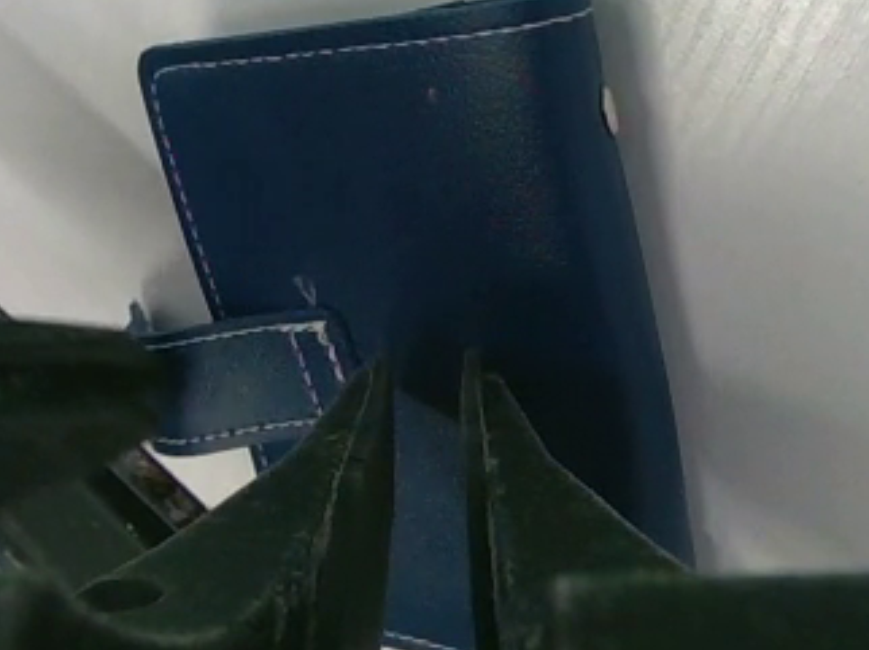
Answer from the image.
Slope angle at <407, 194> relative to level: 6 degrees
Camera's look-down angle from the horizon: 45 degrees
